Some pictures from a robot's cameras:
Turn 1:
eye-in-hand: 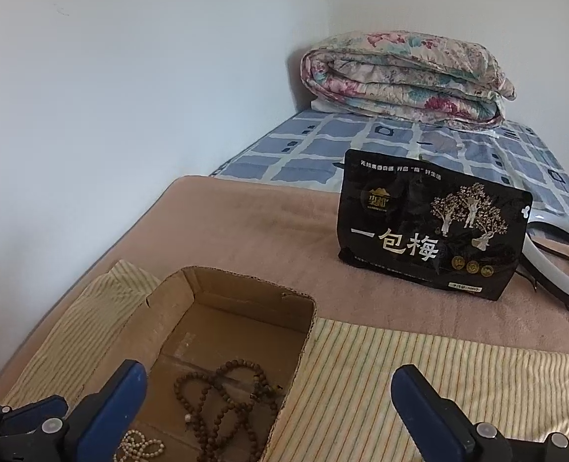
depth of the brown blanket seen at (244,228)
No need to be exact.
Depth: 491 mm.
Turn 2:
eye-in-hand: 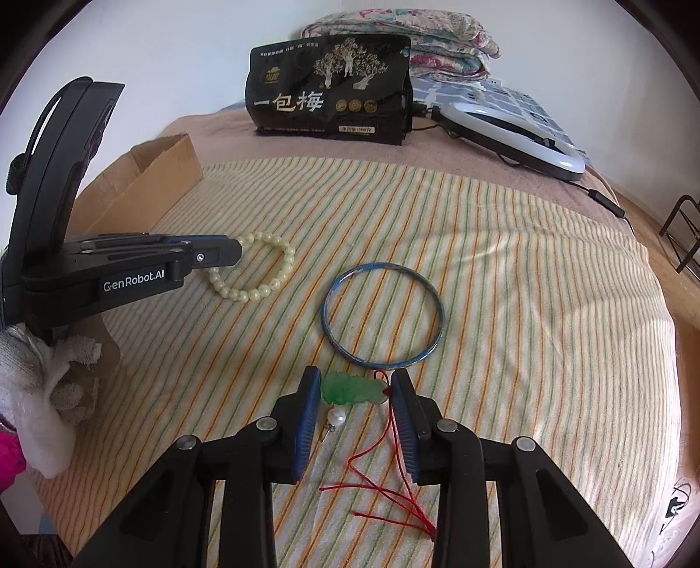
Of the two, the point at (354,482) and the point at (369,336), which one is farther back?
The point at (369,336) is deeper.
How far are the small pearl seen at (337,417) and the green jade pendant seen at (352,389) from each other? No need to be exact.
They're about 17 mm apart.
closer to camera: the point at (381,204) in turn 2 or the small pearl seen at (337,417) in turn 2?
It's the small pearl seen at (337,417) in turn 2.
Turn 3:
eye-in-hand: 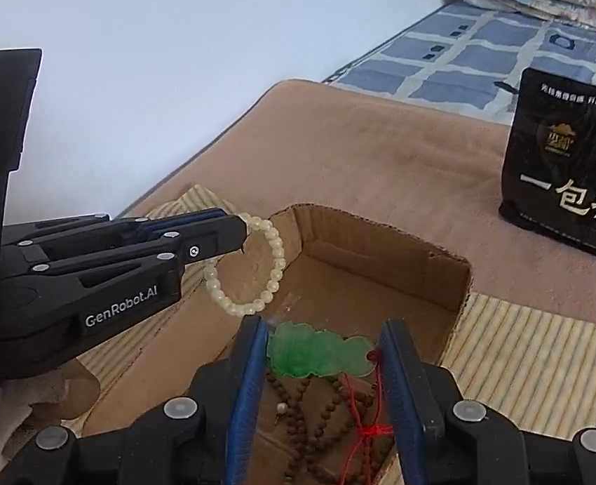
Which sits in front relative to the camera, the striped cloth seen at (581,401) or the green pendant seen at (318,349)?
Looks like the green pendant.
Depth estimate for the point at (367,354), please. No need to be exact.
121 mm or so.
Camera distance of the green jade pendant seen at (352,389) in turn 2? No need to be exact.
Estimated at 120 mm.
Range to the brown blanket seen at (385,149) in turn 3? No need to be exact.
About 506 mm.
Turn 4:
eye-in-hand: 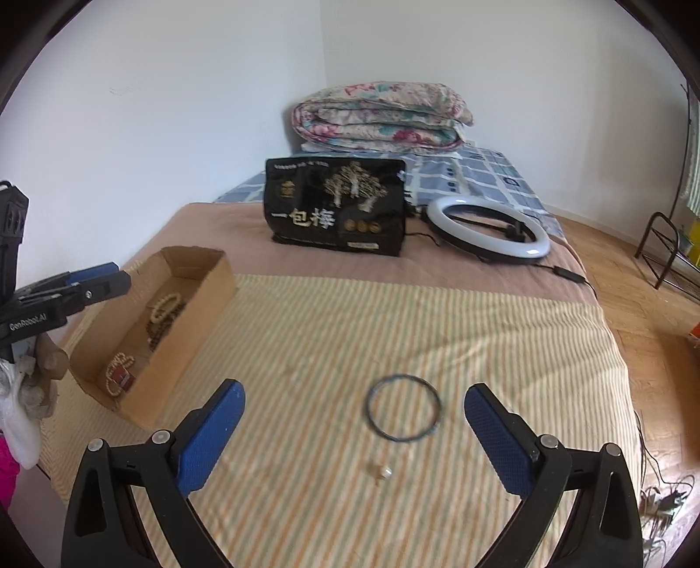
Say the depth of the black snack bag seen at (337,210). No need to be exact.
Roughly 397 mm.
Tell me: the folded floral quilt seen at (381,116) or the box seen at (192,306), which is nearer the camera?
That would be the box.
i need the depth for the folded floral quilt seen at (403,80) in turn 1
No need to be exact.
About 886 mm from the camera.
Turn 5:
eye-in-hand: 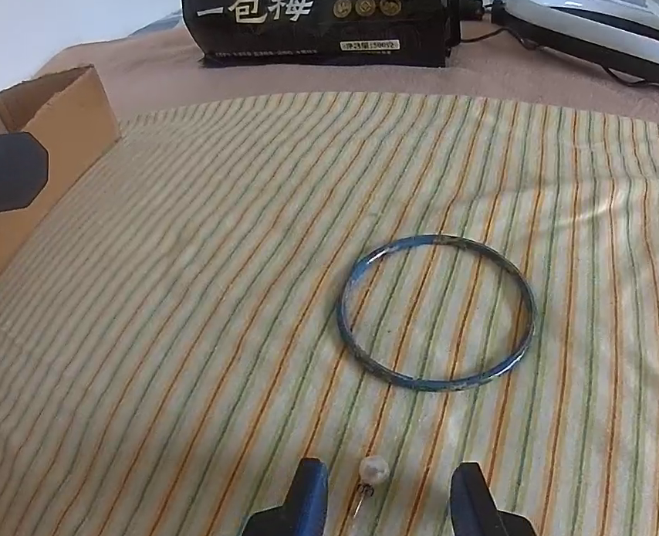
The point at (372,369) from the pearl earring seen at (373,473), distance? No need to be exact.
Close to 35 mm.
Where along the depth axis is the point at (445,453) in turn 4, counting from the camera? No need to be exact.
199 mm.
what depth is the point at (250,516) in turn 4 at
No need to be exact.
I'd estimate 163 mm.
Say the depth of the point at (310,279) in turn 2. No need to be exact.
About 169 mm.
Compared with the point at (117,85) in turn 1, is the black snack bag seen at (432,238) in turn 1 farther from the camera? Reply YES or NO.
NO
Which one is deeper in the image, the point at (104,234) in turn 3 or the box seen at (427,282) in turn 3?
That would be the box seen at (427,282) in turn 3.
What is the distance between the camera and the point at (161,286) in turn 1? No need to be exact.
309 mm or so.
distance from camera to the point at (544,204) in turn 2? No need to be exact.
It's about 211 mm away.
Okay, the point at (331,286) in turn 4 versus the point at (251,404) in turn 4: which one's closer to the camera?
The point at (251,404) in turn 4 is nearer the lens.
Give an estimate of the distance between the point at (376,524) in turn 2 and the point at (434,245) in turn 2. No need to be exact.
I'd say 172 mm.
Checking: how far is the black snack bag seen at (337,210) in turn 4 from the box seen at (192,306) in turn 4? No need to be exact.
My estimate is 250 mm.
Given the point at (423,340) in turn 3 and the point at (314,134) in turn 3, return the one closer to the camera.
I'd say the point at (423,340) in turn 3.
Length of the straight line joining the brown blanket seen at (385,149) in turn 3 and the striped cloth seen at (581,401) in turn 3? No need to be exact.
About 359 mm apart.
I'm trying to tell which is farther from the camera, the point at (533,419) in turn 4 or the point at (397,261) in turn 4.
I'd go with the point at (397,261) in turn 4.
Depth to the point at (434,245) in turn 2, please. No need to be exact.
The camera is 178 mm from the point at (434,245) in turn 2.
